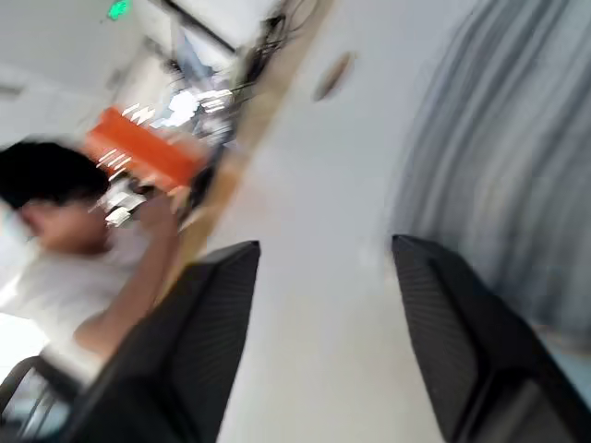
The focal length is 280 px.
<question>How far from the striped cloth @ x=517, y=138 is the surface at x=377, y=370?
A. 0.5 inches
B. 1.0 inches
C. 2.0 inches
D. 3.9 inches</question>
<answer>D</answer>
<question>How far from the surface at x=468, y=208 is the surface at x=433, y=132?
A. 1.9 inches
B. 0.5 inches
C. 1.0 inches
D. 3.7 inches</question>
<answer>A</answer>
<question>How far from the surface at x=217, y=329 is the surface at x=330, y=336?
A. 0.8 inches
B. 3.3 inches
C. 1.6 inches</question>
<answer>B</answer>
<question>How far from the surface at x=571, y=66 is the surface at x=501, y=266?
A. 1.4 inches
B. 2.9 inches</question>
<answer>B</answer>
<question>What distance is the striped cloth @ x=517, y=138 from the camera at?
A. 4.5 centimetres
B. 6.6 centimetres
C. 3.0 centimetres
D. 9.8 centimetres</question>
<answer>D</answer>
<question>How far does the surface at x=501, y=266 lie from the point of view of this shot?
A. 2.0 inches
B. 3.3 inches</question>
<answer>B</answer>
